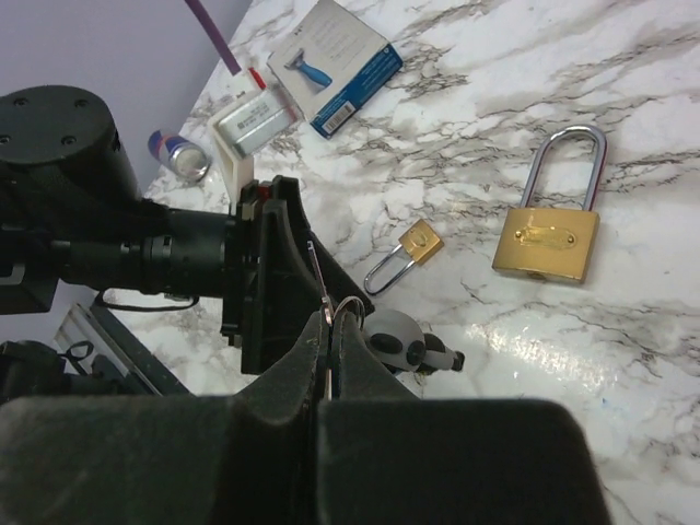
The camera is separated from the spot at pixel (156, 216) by 25 centimeters.
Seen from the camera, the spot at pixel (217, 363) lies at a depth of 44 centimeters.
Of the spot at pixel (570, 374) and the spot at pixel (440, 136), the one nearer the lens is the spot at pixel (570, 374).
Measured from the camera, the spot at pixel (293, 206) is 32 centimeters away.
